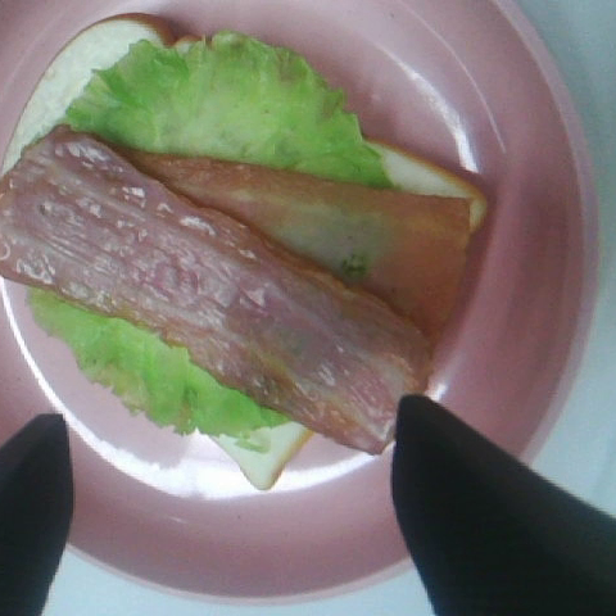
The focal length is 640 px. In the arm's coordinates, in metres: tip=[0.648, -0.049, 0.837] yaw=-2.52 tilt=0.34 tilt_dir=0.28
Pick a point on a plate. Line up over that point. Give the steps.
Plate: at (448, 80)
Where the gripper would land: (283, 347)
Error right in the picture ≈ 0.037 m
Error up in the picture ≈ 0.071 m
Picture right, in the arm's axes = (cos(yaw), sin(yaw)) = (cos(-2.52), sin(-2.52)) = (-0.813, -0.582)
Picture up, in the arm's axes = (-sin(yaw), cos(yaw)) = (0.582, -0.813)
Move = error right × picture right + error up × picture up = 0.037 × (-0.813, -0.582) + 0.071 × (0.582, -0.813) = (0.011, -0.079) m
Target = tip + move = (0.648, -0.049) + (0.011, -0.079) = (0.659, -0.128) m
Length of the move = √(0.011² + (-0.079)²) = 0.080 m
Lined up to begin with (within 0.02 m)? 0.080 ≥ 0.02, so no
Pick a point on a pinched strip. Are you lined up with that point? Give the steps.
Pinched strip: at (72, 223)
Where the gripper would land: (283, 347)
Error right in the picture ≈ -0.064 m
Error up in the picture ≈ 0.030 m
Picture right, in the arm's axes = (cos(yaw), sin(yaw)) = (cos(-2.52), sin(-2.52)) = (-0.813, -0.582)
Picture up, in the arm's axes = (-sin(yaw), cos(yaw)) = (0.582, -0.813)
Move = error right × picture right + error up × picture up = -0.064 × (-0.813, -0.582) + 0.030 × (0.582, -0.813) = (0.069, 0.013) m
Target = tip + move = (0.648, -0.049) + (0.069, 0.013) = (0.717, -0.036) m
Length of the move = √(0.069² + 0.013²) = 0.070 m
Lined up (within 0.02 m)? 0.070 ≥ 0.02, so no
